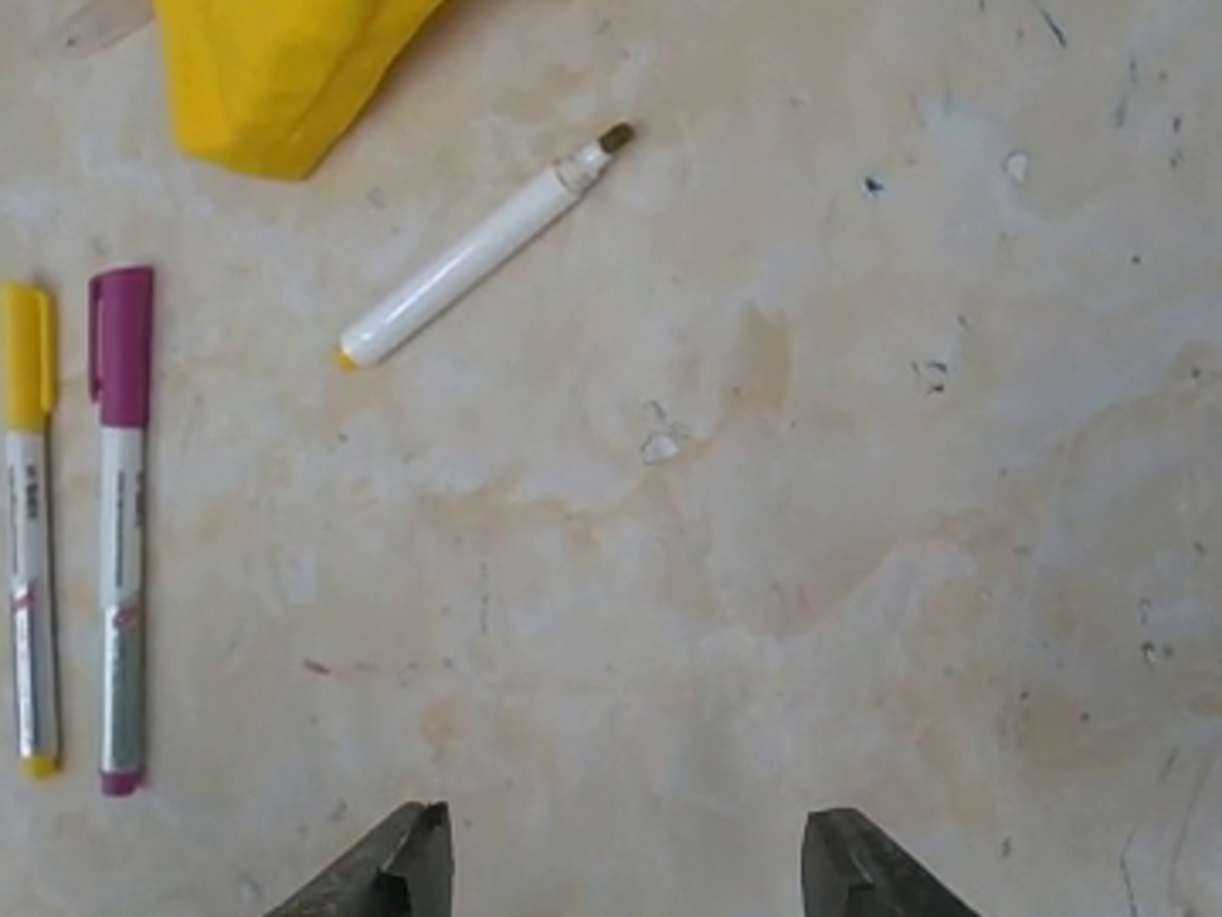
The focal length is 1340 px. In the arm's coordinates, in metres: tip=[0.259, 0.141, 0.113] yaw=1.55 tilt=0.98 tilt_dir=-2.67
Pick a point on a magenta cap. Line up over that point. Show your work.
Magenta cap: at (127, 286)
Going straight down, the gripper lands at: (971, 737)
Gap right in the picture ≈ -0.220 m
Gap up in the picture ≈ 0.100 m
Picture right, in the arm's axes = (cos(yaw), sin(yaw)) = (cos(1.55), sin(1.55)) = (0.021, 1.000)
Picture up, in the arm's axes = (-sin(yaw), cos(yaw)) = (-1.000, 0.021)
Move = gap right × picture right + gap up × picture up = -0.220 × (0.021, 1.000) + 0.100 × (-1.000, 0.021) = (-0.105, -0.218) m
Goal = tip + move = (0.259, 0.141) + (-0.105, -0.218) = (0.154, -0.077) m
Distance to move = √((-0.105)² + (-0.218)²) = 0.242 m
Lined up before moving (within 0.02 m)? 0.242 ≥ 0.02, so no
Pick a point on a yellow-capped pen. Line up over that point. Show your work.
Yellow-capped pen: at (28, 310)
Going straight down, the gripper lands at: (971, 737)
Gap right in the picture ≈ -0.266 m
Gap up in the picture ≈ 0.099 m
Picture right, in the arm's axes = (cos(yaw), sin(yaw)) = (cos(1.55), sin(1.55)) = (0.021, 1.000)
Picture up, in the arm's axes = (-sin(yaw), cos(yaw)) = (-1.000, 0.021)
Move = gap right × picture right + gap up × picture up = -0.266 × (0.021, 1.000) + 0.099 × (-1.000, 0.021) = (-0.105, -0.264) m
Goal = tip + move = (0.259, 0.141) + (-0.105, -0.264) = (0.154, -0.123) m
Distance to move = √((-0.105)² + (-0.264)²) = 0.284 m
Lined up before moving (within 0.02 m)? 0.284 ≥ 0.02, so no
